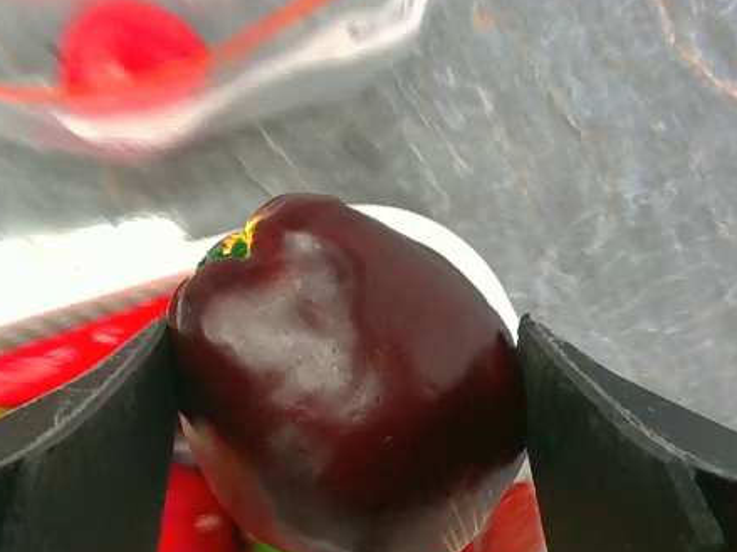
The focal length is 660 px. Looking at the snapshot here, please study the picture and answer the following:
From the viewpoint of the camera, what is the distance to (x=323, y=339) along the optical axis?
121 millimetres

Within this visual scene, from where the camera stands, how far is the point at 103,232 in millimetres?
367

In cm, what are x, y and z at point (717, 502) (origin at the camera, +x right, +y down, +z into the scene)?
(3.5, 2.3, 6.6)

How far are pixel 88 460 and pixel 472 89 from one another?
0.391 meters

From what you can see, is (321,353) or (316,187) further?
(316,187)

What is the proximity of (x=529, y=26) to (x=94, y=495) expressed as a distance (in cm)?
44.2

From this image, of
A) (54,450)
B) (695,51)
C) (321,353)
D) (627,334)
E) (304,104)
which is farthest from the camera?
(695,51)

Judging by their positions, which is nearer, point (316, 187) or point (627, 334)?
point (316, 187)

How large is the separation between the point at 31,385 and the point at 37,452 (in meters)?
0.217

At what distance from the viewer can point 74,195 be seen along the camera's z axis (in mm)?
366

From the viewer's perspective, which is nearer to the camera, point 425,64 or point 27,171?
point 27,171

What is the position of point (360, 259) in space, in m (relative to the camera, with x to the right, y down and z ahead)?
(-0.002, -0.003, 0.128)

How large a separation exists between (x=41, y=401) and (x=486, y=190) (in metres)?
0.359

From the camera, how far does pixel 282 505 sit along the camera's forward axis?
0.411 ft

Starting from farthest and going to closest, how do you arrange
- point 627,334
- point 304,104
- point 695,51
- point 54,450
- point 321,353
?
1. point 695,51
2. point 627,334
3. point 304,104
4. point 321,353
5. point 54,450

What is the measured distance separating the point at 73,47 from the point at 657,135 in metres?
0.382

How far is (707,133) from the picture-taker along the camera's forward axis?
47.6cm

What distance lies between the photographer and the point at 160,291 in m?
0.299

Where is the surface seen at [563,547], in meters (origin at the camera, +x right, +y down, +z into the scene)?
(0.034, 0.048, 0.117)

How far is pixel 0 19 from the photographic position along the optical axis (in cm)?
37.0

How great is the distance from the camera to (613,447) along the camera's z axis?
0.093 m

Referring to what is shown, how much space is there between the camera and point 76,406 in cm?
9.6

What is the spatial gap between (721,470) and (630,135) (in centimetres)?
43.4
